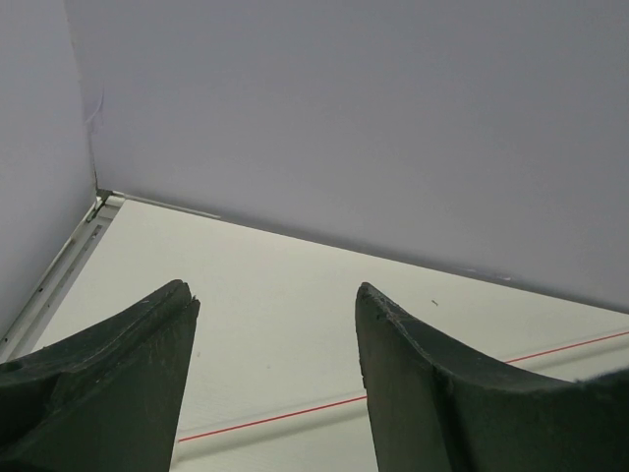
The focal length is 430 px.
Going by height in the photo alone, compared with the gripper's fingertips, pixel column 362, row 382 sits lower.
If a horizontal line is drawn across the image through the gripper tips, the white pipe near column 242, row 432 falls below it.
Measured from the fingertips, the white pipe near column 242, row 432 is 0.374 m away.
